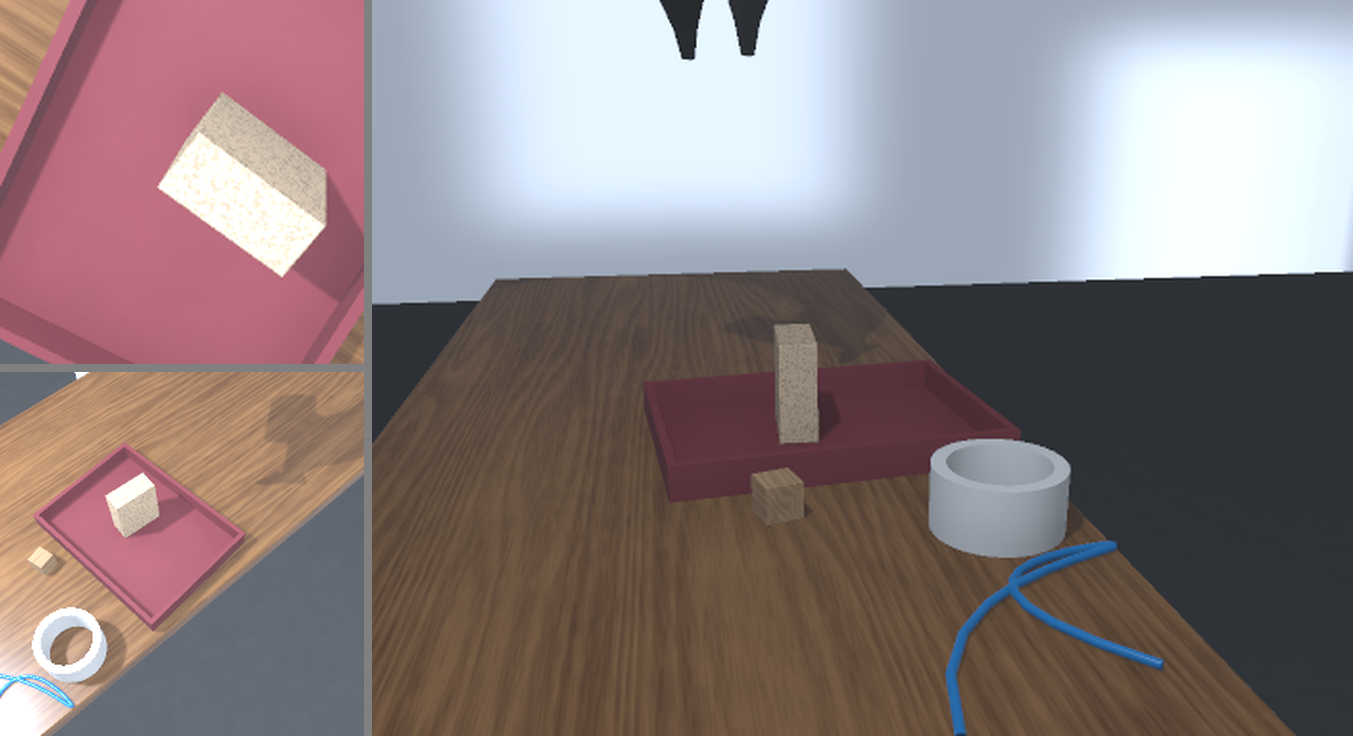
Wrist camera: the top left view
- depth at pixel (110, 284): 502 mm
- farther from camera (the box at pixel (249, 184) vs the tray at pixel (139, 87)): The tray
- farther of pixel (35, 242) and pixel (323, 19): Pixel (35, 242)
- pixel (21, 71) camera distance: 472 mm
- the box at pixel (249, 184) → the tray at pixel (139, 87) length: 115 mm
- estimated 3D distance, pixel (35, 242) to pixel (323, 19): 212 mm
